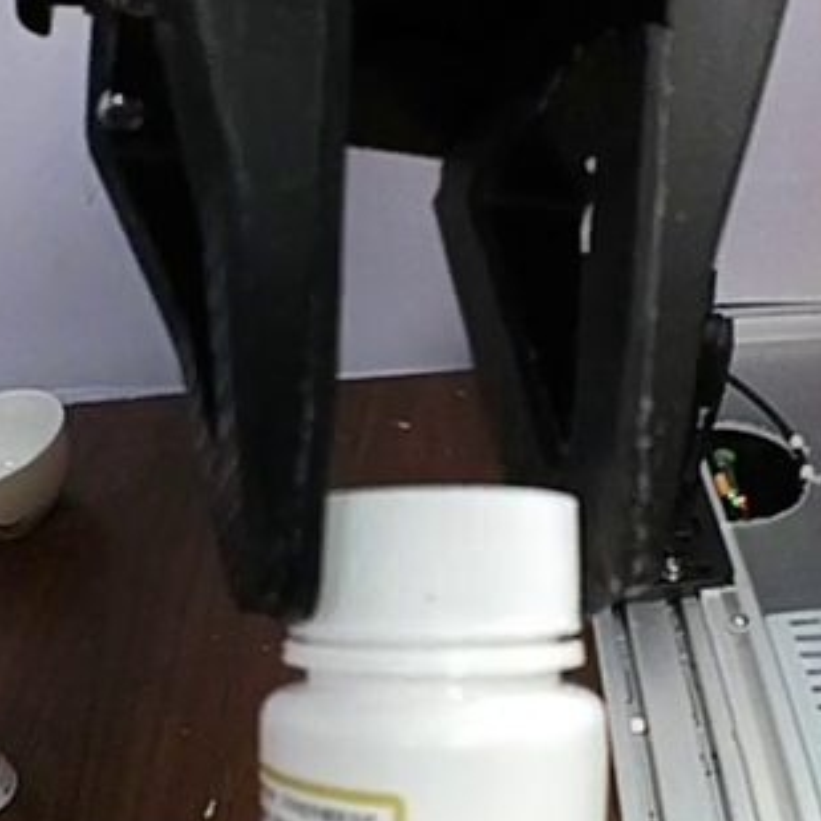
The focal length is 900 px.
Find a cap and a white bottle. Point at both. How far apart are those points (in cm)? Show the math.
Cap: pixel (426, 567), depth ~ 7.3 cm
White bottle: pixel (437, 755), depth ~ 6.8 cm
Offset in the image plane ~ 1.5 cm
Depth offset = 7.3 - 6.8 = 0.5 cm
Straight-line distance = sqrt(offset in the image plane**2 + depth offset**2) = sqrt(1.5**2 + 0.5**2) = 1.6 cm
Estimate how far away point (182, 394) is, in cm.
68.0
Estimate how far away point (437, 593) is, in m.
0.072
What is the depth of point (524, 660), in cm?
7.3
